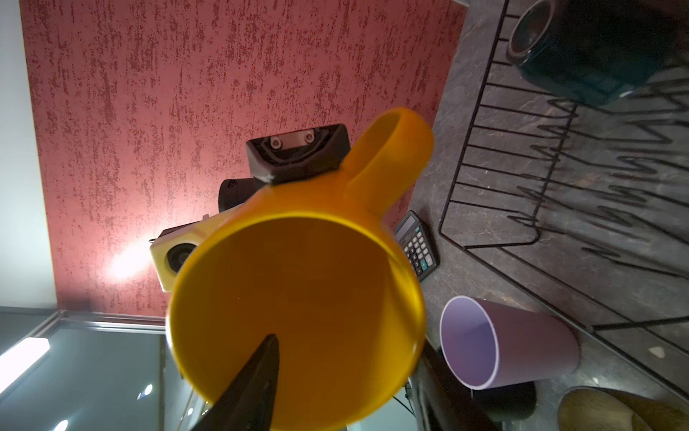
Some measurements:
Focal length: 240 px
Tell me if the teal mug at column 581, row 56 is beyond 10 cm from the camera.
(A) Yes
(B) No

A

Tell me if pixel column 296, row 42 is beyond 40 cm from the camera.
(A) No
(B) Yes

B

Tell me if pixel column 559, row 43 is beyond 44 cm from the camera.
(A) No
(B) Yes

A

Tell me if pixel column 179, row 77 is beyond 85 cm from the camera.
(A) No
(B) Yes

A

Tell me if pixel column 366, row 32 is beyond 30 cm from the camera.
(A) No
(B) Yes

B

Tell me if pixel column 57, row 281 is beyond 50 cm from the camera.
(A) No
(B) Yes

B

